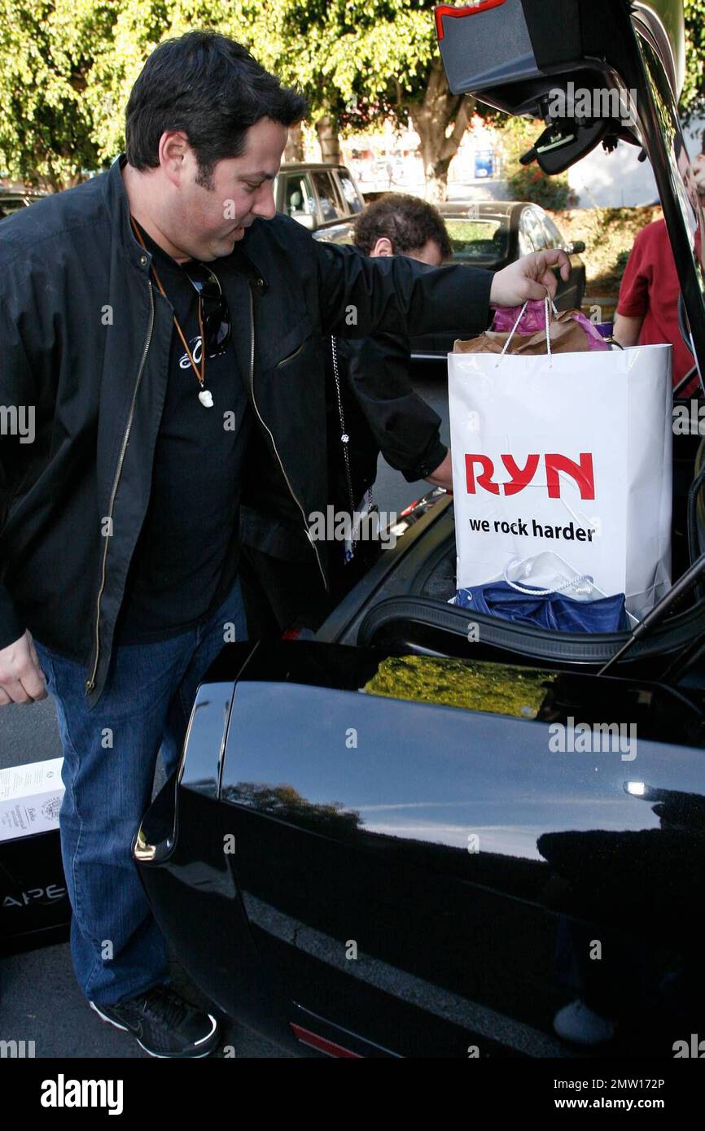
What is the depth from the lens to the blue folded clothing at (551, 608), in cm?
166.1
